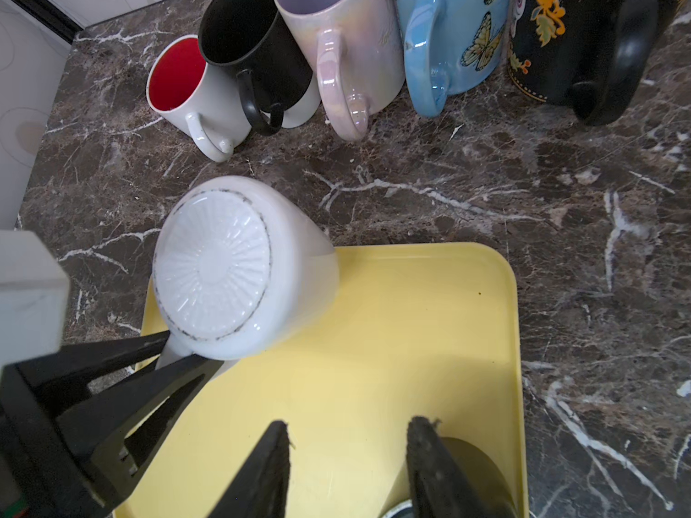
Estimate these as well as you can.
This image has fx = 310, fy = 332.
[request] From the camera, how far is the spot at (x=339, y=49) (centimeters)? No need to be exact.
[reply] about 22 centimeters
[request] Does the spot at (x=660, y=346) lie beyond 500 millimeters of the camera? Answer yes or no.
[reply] no
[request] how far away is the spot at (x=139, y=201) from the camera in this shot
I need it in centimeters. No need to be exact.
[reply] about 42 centimeters
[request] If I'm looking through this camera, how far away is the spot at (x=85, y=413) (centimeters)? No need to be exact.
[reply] about 13 centimeters
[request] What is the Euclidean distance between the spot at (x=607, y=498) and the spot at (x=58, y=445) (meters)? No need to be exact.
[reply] about 0.30 meters
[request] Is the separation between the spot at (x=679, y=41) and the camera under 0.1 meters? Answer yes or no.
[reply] no
